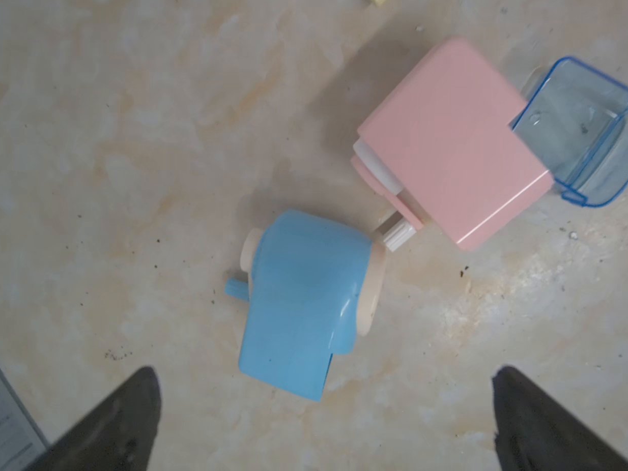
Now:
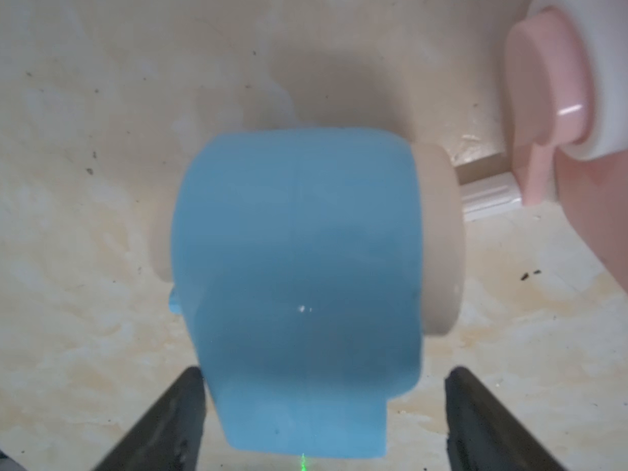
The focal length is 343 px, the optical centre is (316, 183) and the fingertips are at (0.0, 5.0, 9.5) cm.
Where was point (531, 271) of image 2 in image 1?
[463, 268]
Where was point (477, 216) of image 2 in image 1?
[400, 245]
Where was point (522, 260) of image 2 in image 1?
[454, 264]
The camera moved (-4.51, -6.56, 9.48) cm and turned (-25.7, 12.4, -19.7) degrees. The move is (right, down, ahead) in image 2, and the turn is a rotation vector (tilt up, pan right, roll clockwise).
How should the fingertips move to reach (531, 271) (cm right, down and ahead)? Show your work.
In image 1: (463, 268)
Lens distortion: small
Corrected for the turn = (463, 268) rotated by (25.7, -12.4, 19.7) degrees = (370, 142)
Parallax in x = 370 - 531 = -161 px
Pixels from centre = 370 - 316 = 54 px
Depth = (focal length * move right - pixels from centre * move ahead) / parallax = (343 * (-4.51) - 54 * 9.48) / (-161) = (-1546.93 - 511.92) / (-161) = -2058.85 / (-161) = 12.8 cm
Right of the camera ≈ 8.0 cm
Down from the camera ≈ 3.1 cm
Offset = (right, down, depth) - fingertips = (8.0, 3.1, 12.8) - (0.0, 5.0, 9.5) = (8.0, -1.9, 3.3) cm
Would the fingertips close on that exact spot? no
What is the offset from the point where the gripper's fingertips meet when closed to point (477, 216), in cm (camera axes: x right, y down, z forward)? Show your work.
In image 1: (400, 245)
Lens distortion: small
Corrected for the turn = (400, 245) rotated by (25.7, -12.4, 19.7) degrees = (326, 103)
Parallax in x = 326 - 477 = -151 px
Pixels from centre = 326 - 316 = 10 px
Depth = (focal length * move right - pixels from centre * move ahead) / parallax = (343 * (-4.51) - 10 * 9.48) / (-151) = (-1546.93 - 94.8) / (-151) = -1641.73 / (-151) = 10.9 cm
Right of the camera = (x - centre x) * depth / focal length = (477 - 316) * 10.9 / 343 = 5.1 cm
Down from the camera = (y - centre y) * depth / focal length = (216 - 183) * 10.9 / 343 = 1.0 cm
Offset = (right, down, depth) - fingertips = (5.1, 1.0, 10.9) - (0.0, 5.0, 9.5) = (5.1, -4.0, 1.4) cm
Would the fingertips close on that exact spot? no
